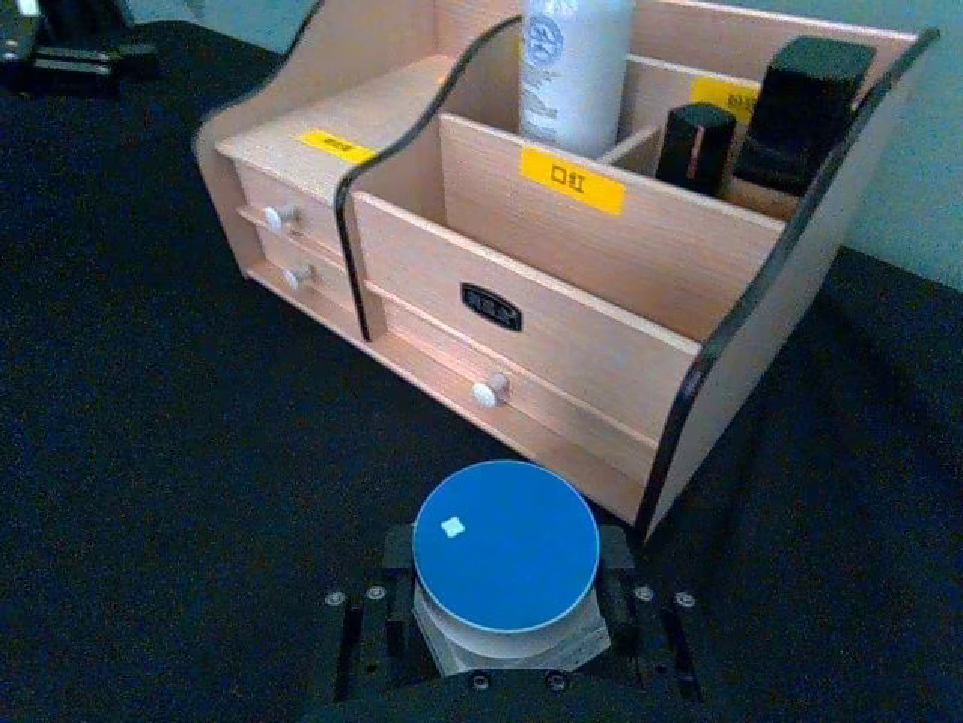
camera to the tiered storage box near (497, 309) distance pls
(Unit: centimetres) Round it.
23 cm.

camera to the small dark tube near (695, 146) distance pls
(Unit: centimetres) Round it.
22 cm.

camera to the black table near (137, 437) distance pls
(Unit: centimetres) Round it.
28 cm.

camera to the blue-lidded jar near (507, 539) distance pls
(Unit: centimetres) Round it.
15 cm.

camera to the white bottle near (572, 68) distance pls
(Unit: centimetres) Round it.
23 cm.

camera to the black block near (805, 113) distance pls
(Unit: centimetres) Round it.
19 cm.

